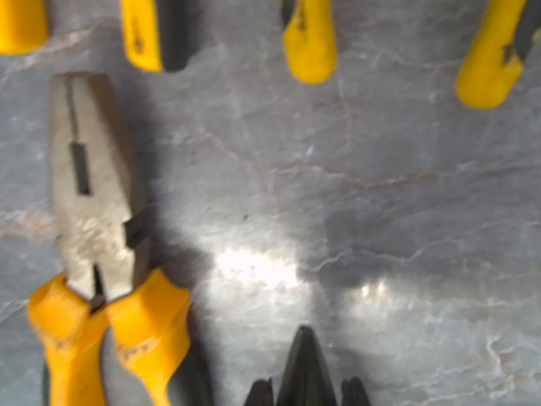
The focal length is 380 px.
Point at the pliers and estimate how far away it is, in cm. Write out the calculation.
Pixel: (106, 290)
Edge pixels: (29, 316), (184, 290)
Size in the image = √((184 - 29)² + (316 - 290)²) = 157 px
Real size ≈ 4.6 cm
Distance = focal length · real size / size in the image = 380 · 4.6 / 157 = 11.1 cm
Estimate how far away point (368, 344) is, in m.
0.122
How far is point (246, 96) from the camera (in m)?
0.102
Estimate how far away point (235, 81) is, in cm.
10.1
